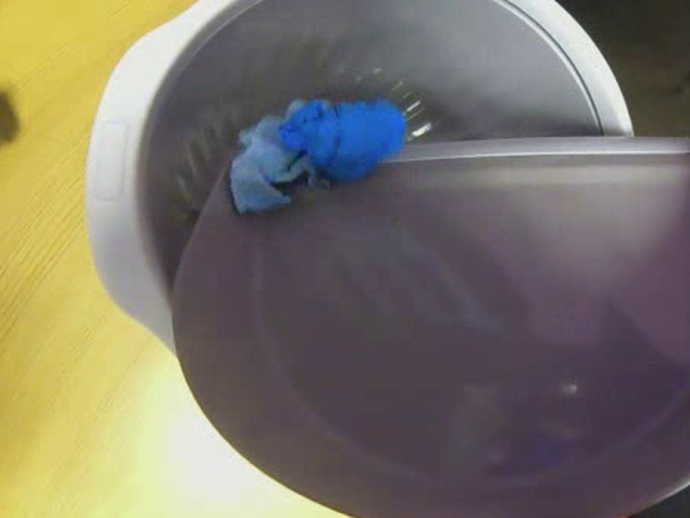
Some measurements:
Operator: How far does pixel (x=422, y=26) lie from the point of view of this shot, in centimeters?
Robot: 21.1 cm.
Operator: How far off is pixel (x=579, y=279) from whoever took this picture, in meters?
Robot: Maybe 0.156 m.
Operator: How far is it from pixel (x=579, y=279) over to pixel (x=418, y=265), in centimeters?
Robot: Around 5.8 cm.
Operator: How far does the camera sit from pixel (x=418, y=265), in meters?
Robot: The camera is 0.176 m from pixel (x=418, y=265).
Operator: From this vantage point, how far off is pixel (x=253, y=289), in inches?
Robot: Close to 7.2 in.
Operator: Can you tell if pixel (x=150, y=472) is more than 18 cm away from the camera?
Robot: Yes
